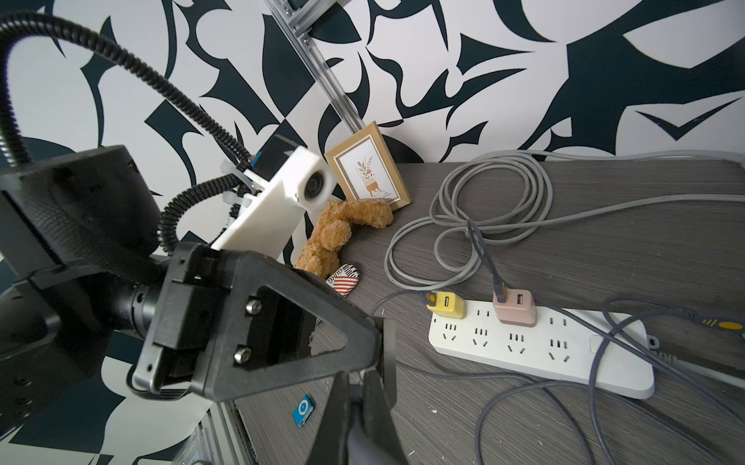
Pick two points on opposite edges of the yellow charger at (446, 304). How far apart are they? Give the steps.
True size ≈ 4.5 cm
Opposite edges: (432, 303), (464, 306)
Apparent size = √((464 − 432)² + (306 − 303)²) = 32 px
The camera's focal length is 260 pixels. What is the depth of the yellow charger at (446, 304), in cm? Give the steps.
Depth = focal length × true size ÷ apparent size = 260 × 4.5 ÷ 32 = 36.6 cm
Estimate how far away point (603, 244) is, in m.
0.351
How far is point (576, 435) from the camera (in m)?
0.273
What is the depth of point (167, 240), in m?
0.155
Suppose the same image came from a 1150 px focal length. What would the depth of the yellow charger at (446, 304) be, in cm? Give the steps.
Depth = focal length × true size ÷ apparent size = 1150 × 4.5 ÷ 32 = 161.7 cm
